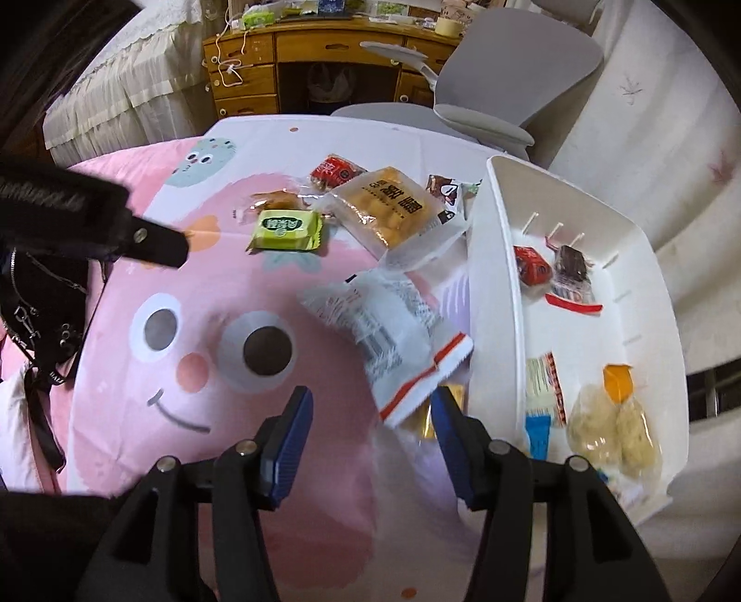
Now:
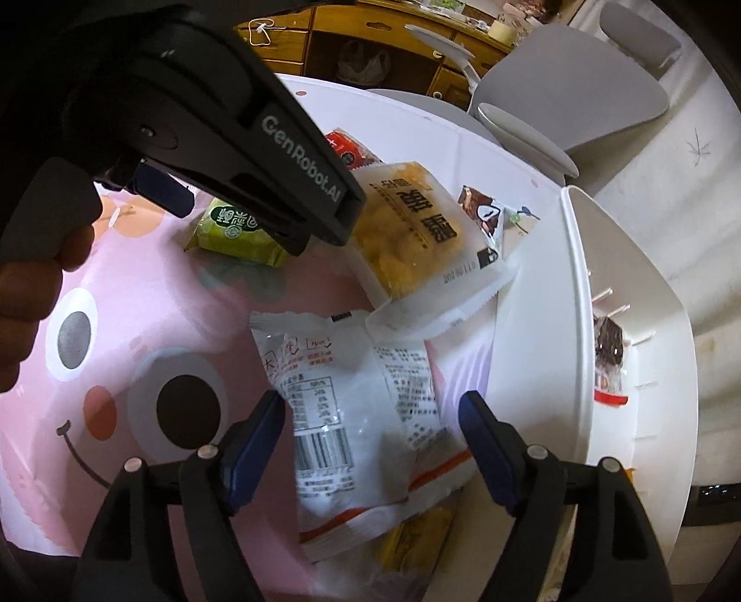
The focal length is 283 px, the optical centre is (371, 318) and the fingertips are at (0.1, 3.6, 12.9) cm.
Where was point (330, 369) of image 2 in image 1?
[364, 299]
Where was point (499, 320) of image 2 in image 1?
[468, 259]
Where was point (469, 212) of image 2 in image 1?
[434, 192]
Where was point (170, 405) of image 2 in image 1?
[254, 350]
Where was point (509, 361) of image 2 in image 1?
[479, 288]
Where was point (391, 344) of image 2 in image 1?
[394, 276]
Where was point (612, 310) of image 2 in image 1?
[572, 239]
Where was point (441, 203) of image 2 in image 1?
[411, 190]
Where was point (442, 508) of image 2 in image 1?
[455, 382]
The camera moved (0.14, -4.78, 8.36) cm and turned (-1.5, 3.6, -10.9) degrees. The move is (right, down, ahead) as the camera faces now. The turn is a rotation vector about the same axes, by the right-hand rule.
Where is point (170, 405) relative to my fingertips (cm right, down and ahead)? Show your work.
Same point in image 1: (254, 350)
Lens distortion: too large to triangulate
Depth by eye ≈ 12.3 cm
Right of the camera ≈ -11.2 cm
Down from the camera ≈ 4.8 cm
From the fingertips = (right, down, depth) - fingertips = (-11.2, 4.8, 12.3) - (0.1, 3.6, 12.9) = (-11.3, 1.2, -0.6) cm
If I closed now, would that point be between the fingertips? no
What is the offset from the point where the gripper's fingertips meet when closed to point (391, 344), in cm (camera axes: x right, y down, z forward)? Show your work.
Same point in image 1: (394, 276)
Lens distortion: small
Without the rotation = (394, 276) rotated by (1.5, -3.6, 10.9) degrees = (385, 272)
Shift in y = 272 - 344 = -72 px
Pixels from centre = 272 - 318 = -46 px
Depth = (focal length * move down - pixels from centre * move ahead) / shift = (283 * (-4.78) - (-46) * 8.36) / (-72) = (-1352.74 - (-384.56)) / (-72) = -968.18 / (-72) = 13.4 cm
Right of the camera = (x - centre x) * depth / focal length = (391 - 371) * 13.4 / 283 = 0.9 cm
Down from the camera = (y - centre y) * depth / focal length = (344 - 318) * 13.4 / 283 = 1.2 cm
From the fingertips = (right, down, depth) - fingertips = (0.9, 1.2, 13.4) - (0.1, 3.6, 12.9) = (0.8, -2.4, 0.5) cm
If I closed now, would that point be between the fingertips? no
